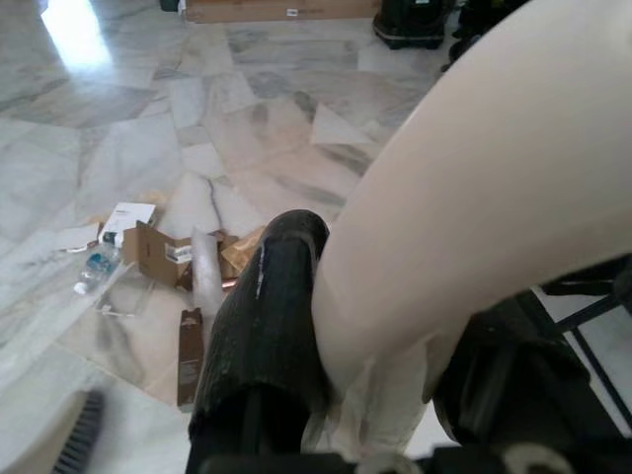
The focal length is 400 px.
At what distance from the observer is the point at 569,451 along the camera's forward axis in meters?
0.07

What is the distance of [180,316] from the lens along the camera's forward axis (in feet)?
2.91

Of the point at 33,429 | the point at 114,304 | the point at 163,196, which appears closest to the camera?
the point at 33,429

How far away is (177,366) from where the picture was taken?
2.665 ft

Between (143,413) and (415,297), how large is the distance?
32.61 inches

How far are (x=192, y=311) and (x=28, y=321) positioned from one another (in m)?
0.37

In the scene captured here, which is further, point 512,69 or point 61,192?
point 61,192

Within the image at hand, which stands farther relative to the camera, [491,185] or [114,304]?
[114,304]

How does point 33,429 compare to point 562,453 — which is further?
point 33,429

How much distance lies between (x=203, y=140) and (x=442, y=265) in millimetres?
1344

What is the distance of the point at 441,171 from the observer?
0.228 ft

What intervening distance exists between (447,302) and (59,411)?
0.89m

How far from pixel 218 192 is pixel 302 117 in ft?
1.48

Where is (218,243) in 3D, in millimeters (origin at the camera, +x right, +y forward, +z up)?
(-241, 996, -30)

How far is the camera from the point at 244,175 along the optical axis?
3.947ft

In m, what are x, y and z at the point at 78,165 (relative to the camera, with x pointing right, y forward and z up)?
(-0.735, 1.241, 0.203)

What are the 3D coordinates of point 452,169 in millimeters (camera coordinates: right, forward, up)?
(23, 68, 10)

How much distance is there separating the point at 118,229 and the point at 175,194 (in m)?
0.20

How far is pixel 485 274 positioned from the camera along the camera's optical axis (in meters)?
0.07

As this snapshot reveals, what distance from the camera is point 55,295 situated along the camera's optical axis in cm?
92.4

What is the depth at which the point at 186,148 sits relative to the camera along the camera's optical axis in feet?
4.24

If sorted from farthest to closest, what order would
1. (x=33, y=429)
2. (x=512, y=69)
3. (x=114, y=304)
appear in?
(x=114, y=304) > (x=33, y=429) > (x=512, y=69)

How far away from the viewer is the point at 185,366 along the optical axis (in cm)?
76.7
